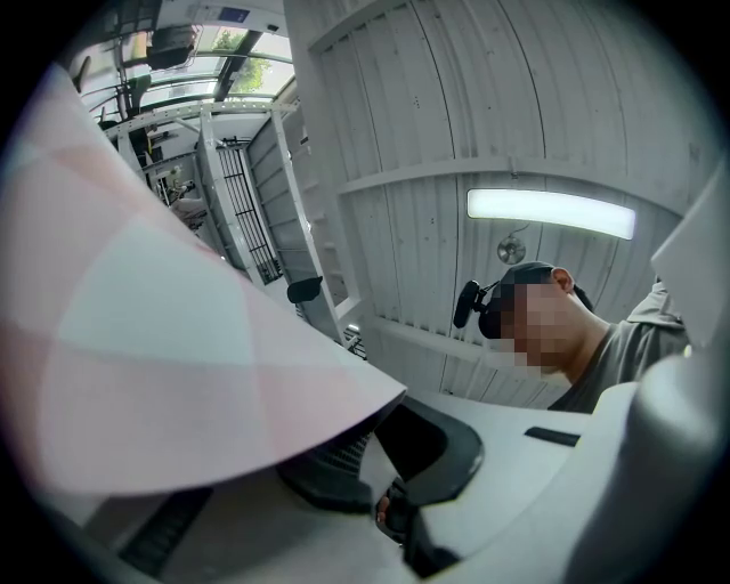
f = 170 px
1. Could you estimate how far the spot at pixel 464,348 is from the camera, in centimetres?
around 190.4 centimetres
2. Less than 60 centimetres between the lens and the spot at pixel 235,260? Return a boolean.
false
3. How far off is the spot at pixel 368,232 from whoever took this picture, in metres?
around 2.047 metres
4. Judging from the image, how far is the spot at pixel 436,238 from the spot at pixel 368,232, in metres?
around 0.824 metres
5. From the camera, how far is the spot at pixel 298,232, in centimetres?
around 113.8 centimetres
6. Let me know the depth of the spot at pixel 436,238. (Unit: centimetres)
around 161.1 centimetres
